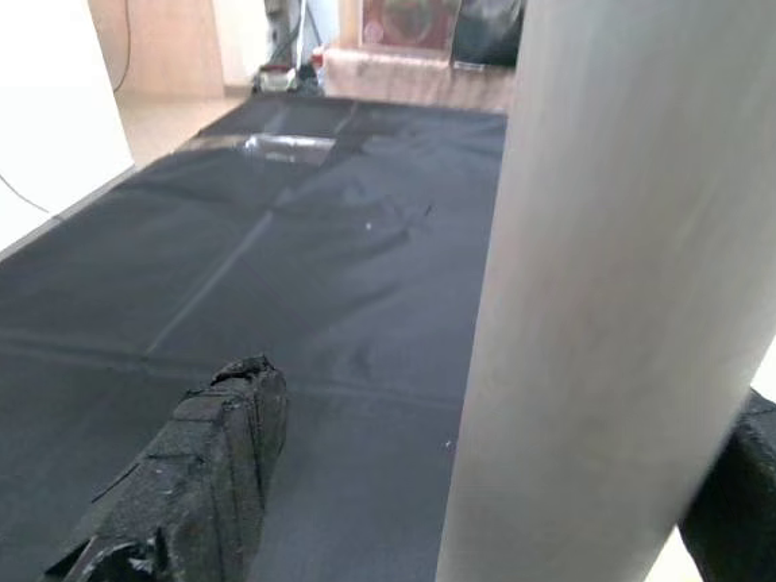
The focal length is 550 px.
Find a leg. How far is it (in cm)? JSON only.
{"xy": [618, 270], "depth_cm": 5.6}
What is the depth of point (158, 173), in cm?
61.5
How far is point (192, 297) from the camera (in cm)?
42.8
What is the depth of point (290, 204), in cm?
56.0
